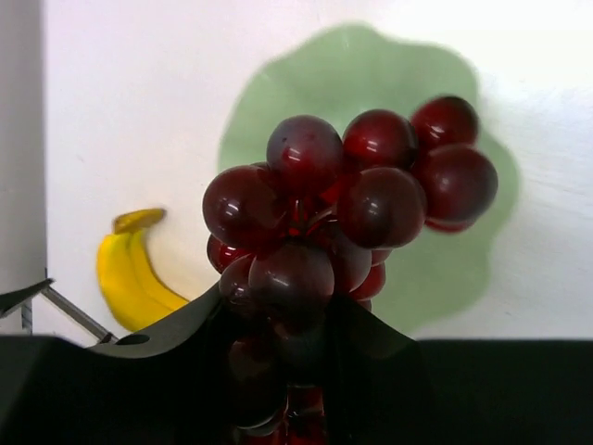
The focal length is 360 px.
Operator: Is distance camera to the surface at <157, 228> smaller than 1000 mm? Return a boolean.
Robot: True
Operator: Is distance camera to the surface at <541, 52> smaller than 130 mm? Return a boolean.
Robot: False
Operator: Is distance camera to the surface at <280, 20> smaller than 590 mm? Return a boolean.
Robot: True
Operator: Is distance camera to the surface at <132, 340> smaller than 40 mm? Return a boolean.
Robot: False
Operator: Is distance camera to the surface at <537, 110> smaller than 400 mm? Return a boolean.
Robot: True
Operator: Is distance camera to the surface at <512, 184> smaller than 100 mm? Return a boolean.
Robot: False
